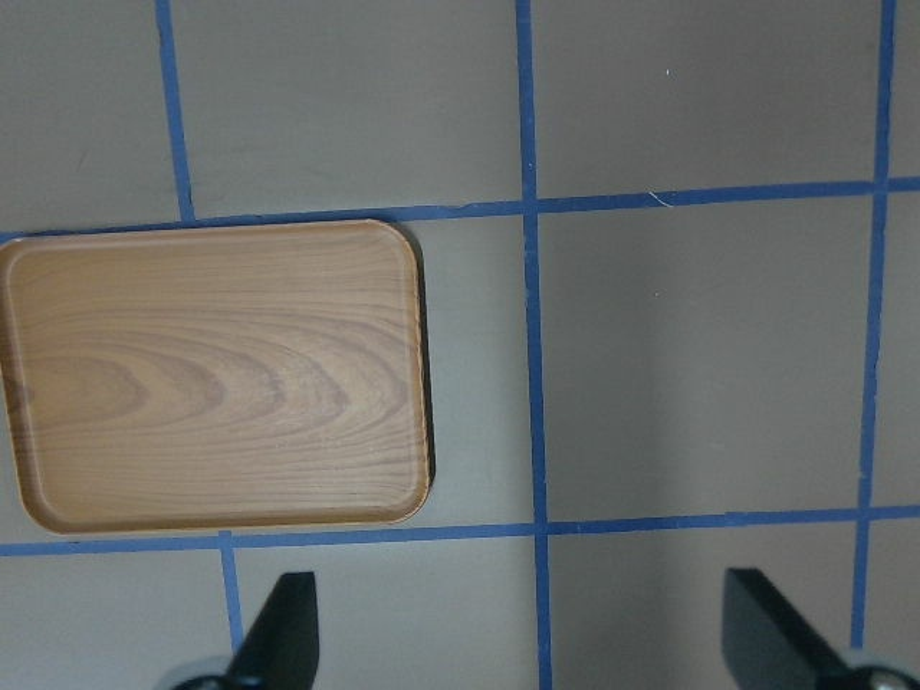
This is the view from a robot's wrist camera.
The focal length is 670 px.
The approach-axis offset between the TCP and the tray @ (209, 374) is 0.332 metres.
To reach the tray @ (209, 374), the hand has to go left.
